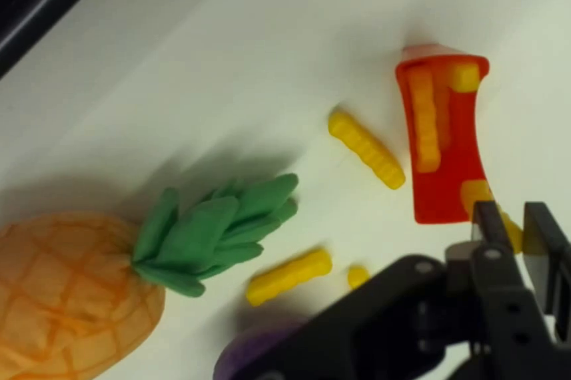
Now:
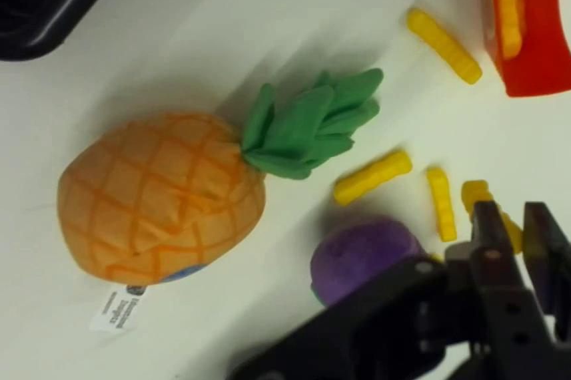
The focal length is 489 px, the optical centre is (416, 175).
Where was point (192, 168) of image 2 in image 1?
[68, 287]
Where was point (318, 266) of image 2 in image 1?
[221, 374]
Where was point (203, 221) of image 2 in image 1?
[77, 344]
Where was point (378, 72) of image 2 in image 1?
[293, 177]
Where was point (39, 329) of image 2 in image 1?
out of view
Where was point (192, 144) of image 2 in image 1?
[72, 259]
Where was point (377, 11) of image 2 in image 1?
[296, 114]
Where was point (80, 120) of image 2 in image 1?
out of view
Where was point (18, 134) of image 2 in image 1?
out of view
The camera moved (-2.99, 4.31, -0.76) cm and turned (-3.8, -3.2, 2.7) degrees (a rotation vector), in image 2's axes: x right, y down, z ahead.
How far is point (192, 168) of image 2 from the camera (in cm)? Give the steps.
Match in image 1: (68, 287)
Lens distortion: small
Without the rotation = (68, 287) rotated by (3.8, 3.2, -2.7) degrees = (116, 265)
Disparity in y = 265 - 168 = 97 px
Pixels from centre = 265 - 175 = 90 px
Depth = (focal length * move down - pixels from centre * move ahead) / disparity = (489 * 4.31 - 90 * (-0.76)) / 97 = (2107.59 - (-68.4)) / 97 = 2175.99 / 97 = 22.4 cm
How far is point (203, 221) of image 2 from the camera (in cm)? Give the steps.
Match in image 1: (77, 344)
Lens distortion: small
Without the rotation = (77, 344) rotated by (3.8, 3.2, -2.7) degrees = (129, 317)
Disparity in y = 317 - 221 = 96 px
Pixels from centre = 317 - 175 = 142 px
Depth = (focal length * move down - pixels from centre * move ahead) / disparity = (489 * 4.31 - 142 * (-0.76)) / 96 = (2107.59 - (-107.92)) / 96 = 2215.51 / 96 = 23.1 cm
